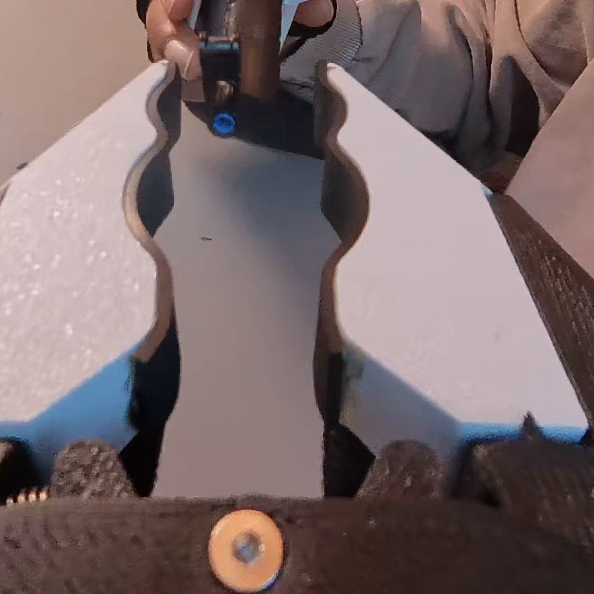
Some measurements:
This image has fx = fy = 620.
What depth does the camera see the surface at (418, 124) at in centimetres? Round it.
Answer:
around 43 cm
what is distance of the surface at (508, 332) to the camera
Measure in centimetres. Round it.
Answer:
around 8 cm
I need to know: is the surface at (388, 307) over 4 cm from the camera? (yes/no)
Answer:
yes
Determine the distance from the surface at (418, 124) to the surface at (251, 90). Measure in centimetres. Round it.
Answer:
around 33 cm
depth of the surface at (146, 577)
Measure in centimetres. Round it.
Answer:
around 6 cm
